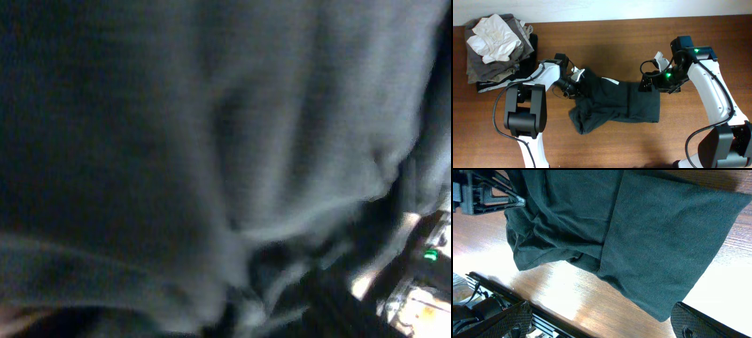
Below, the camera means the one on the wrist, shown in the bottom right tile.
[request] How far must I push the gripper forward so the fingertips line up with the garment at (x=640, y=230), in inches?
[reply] About 5.4 in.
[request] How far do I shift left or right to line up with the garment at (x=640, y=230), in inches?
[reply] Right: 2.2 in.
